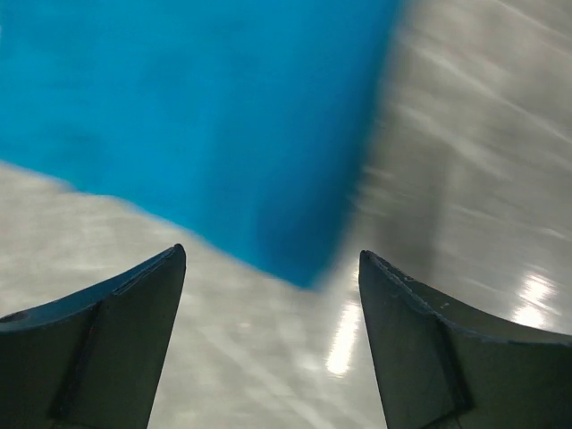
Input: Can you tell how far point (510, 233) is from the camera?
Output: 16.8 cm
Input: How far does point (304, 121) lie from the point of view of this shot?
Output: 20.5 cm
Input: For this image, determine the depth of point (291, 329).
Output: 21.4 cm
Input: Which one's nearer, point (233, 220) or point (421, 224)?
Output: Point (421, 224)
